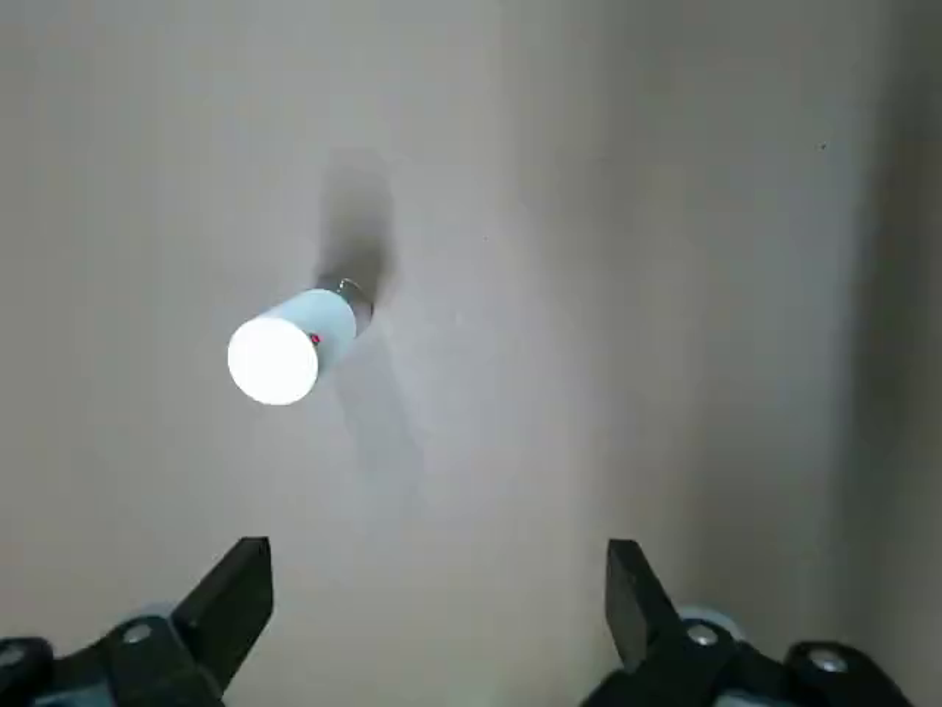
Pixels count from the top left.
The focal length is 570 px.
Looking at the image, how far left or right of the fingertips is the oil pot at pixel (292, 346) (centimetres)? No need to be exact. 11 centimetres left.
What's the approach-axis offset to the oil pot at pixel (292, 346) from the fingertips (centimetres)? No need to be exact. 21 centimetres.
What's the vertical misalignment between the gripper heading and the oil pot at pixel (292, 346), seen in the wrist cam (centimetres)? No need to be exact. 3 centimetres up.
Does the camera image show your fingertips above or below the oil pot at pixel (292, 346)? Below.
